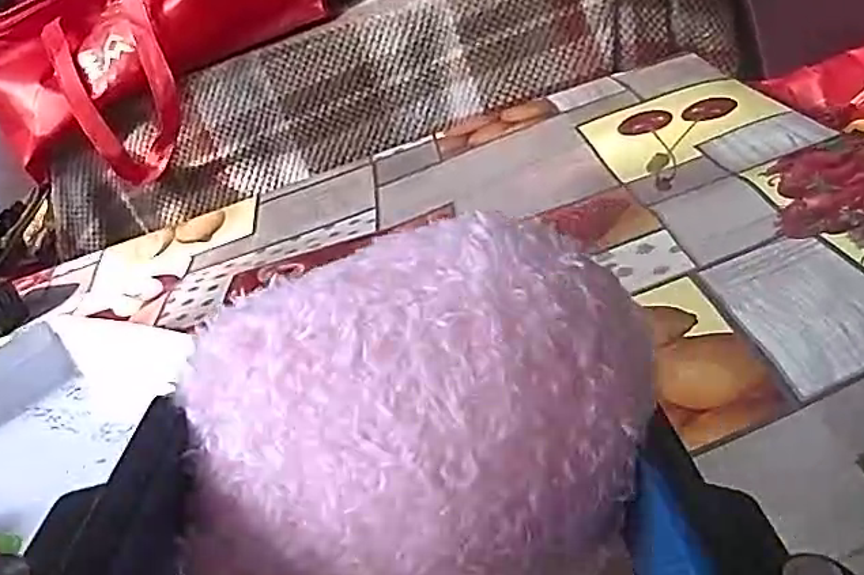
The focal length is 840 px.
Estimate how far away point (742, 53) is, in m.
0.788
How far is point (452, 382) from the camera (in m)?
0.097
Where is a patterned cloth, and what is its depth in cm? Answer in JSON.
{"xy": [396, 68], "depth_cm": 81.3}
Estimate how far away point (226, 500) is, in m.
0.096
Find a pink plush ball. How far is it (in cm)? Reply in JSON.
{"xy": [418, 424], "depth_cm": 9.4}
